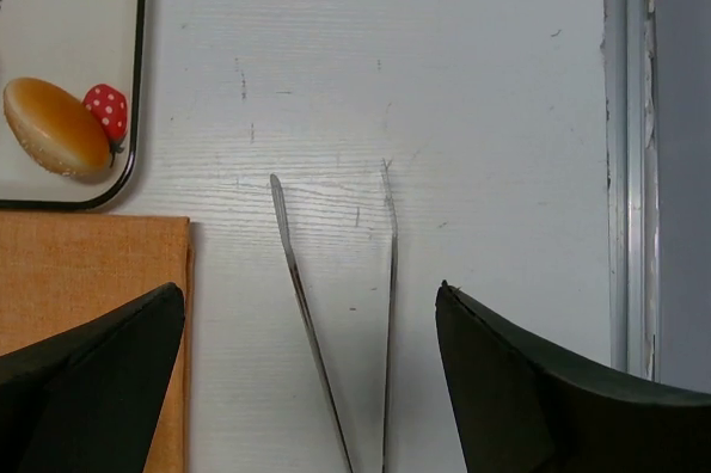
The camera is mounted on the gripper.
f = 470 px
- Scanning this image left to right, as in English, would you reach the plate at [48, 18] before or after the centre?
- before
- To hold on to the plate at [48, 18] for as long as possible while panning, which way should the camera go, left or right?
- left
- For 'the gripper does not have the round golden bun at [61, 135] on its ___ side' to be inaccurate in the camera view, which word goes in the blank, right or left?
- left
